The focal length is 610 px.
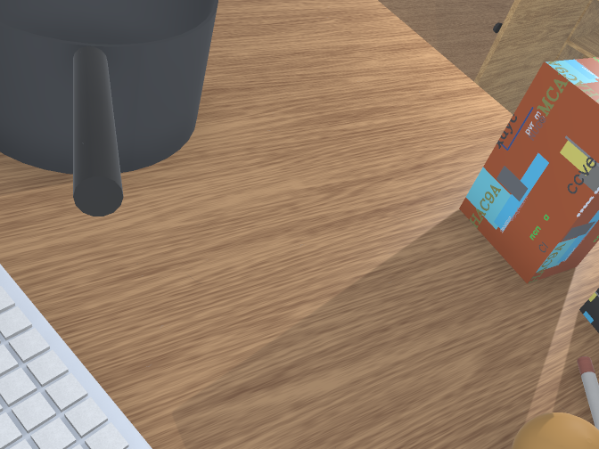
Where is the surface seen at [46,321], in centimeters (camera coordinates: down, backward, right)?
(5.8, -36.5, -15.2)

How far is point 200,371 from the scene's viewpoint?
1.250 feet

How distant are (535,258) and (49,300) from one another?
0.367 m

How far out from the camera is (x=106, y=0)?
1.886 feet

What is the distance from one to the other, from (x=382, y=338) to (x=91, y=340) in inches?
7.72

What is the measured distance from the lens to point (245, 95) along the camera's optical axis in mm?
610

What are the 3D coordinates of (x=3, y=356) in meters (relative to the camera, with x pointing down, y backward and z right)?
(0.074, -0.338, -0.165)

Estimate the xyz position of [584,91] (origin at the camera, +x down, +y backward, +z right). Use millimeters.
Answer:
(-94, -438, 201)

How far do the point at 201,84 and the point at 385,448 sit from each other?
317mm

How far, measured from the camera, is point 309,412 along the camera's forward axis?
1.245 ft

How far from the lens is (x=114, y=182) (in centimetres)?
27.6

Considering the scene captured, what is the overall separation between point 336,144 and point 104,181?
0.341 metres

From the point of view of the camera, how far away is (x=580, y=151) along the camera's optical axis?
0.446 metres

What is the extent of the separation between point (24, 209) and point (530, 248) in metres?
0.391

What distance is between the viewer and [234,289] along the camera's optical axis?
43.3cm

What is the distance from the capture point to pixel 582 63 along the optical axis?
472 mm

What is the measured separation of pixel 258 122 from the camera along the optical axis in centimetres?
58.3
